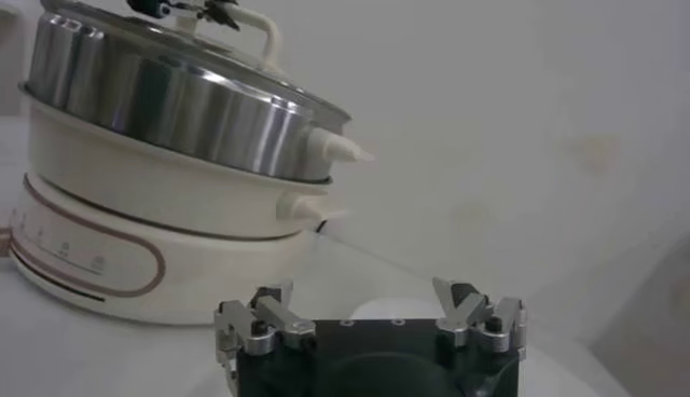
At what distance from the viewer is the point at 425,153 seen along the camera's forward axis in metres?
0.648

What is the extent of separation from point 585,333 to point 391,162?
46.4 cm

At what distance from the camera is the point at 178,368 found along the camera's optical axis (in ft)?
0.855

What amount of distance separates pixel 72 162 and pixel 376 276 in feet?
1.433

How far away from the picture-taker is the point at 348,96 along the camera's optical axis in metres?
0.654

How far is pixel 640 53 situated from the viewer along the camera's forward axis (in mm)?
568

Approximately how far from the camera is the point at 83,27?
239mm

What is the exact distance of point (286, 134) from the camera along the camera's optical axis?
0.288 metres

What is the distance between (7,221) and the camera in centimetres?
34.8

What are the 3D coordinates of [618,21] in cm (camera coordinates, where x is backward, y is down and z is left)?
(-56.8, -29.1, -43.1)

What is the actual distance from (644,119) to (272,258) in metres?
0.633

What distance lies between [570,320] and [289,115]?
0.634 m

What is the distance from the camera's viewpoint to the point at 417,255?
0.676 meters

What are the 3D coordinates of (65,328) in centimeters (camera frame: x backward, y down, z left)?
(-26.0, 9.2, 20.9)

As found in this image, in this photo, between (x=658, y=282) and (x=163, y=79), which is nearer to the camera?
(x=163, y=79)

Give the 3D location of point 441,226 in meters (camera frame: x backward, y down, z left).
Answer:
(-0.660, 0.043, -0.171)

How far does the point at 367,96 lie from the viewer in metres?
0.649

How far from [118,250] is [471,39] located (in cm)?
60.5

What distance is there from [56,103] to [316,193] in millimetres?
207

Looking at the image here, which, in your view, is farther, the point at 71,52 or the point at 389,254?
the point at 389,254
